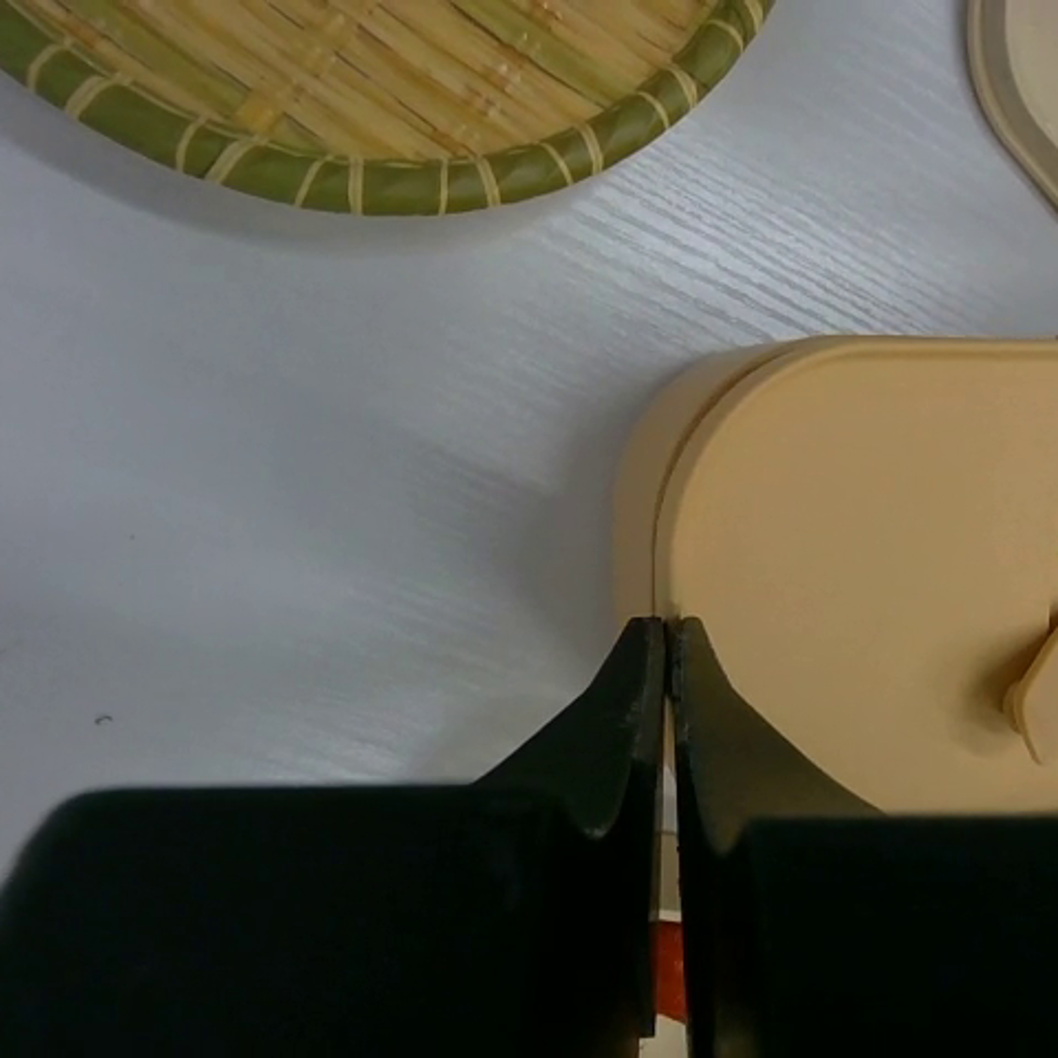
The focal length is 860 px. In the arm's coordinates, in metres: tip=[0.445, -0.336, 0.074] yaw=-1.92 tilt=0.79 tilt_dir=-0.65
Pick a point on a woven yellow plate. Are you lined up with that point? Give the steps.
Woven yellow plate: pixel (318, 104)
Where the gripper would land if lowered vertically: (605, 589)
Gap right in the image ~ -0.054 m
Gap up in the image ~ 0.094 m
Image right, in the arm's axes = (cos(yaw), sin(yaw)) = (cos(-1.92), sin(-1.92)) = (-0.342, -0.940)
Image up, in the arm's axes = (-sin(yaw), cos(yaw)) = (0.940, -0.342)
Move = gap right * image right + gap up * image up = -0.054 * (-0.342, -0.940) + 0.094 * (0.940, -0.342) = (0.107, 0.019) m
New position = tip + move = (0.445, -0.336) + (0.107, 0.019) = (0.552, -0.317) m
Length of the move = sqrt(0.107**2 + 0.019**2) = 0.109 m
Lined up (within 0.02 m)? 0.109 >= 0.02, so no
